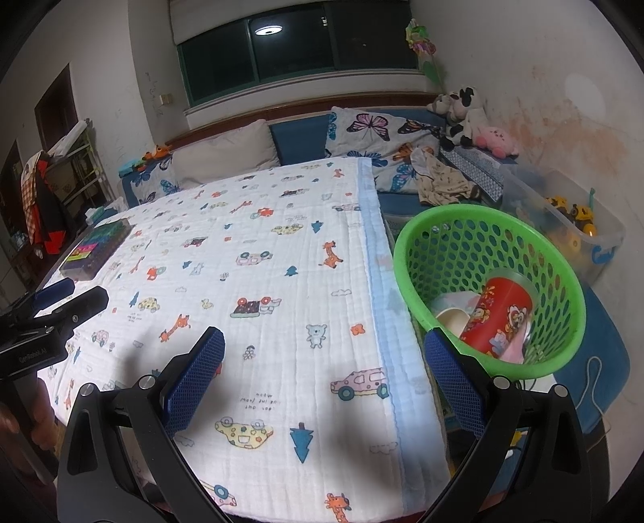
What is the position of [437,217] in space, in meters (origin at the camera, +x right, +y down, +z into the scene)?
(0.161, -0.060, 0.322)

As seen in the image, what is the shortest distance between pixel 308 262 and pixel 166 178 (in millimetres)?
1384

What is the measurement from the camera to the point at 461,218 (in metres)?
0.331

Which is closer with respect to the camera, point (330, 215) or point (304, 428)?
point (304, 428)

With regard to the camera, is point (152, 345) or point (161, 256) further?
point (161, 256)

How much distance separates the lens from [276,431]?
6.17 inches

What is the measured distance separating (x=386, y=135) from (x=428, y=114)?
0.342m

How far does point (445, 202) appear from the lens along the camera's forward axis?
0.896 meters

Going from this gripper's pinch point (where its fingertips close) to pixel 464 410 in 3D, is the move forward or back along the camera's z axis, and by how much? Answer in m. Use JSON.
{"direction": "back", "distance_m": 0.066}

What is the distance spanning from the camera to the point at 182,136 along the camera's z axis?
1.436 meters

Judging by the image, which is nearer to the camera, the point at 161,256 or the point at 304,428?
the point at 304,428

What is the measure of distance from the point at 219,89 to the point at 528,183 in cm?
231.3

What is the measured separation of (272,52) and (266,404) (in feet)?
7.588

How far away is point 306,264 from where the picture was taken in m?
0.305

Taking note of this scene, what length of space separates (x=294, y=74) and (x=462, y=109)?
4.600 feet

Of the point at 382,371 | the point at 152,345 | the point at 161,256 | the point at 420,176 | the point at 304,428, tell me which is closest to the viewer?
the point at 304,428

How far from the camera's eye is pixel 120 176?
1.329 m

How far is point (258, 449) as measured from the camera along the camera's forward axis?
144 mm

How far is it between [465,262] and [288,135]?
116.0 centimetres

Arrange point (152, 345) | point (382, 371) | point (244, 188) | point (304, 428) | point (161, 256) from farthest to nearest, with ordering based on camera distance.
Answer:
point (244, 188), point (161, 256), point (152, 345), point (382, 371), point (304, 428)

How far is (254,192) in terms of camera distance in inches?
20.47

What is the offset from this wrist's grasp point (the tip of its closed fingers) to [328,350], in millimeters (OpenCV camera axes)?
(3, 44, 81)

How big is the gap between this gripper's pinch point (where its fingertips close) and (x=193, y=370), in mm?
72

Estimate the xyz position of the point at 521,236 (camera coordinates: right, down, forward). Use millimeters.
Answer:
(305, -36, 292)

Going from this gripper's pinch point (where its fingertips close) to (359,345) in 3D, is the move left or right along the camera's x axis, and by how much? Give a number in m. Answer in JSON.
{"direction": "right", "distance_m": 0.030}

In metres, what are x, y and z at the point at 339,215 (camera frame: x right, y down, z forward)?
(0.024, -0.068, 0.379)

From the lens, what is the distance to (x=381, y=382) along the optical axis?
0.177 m
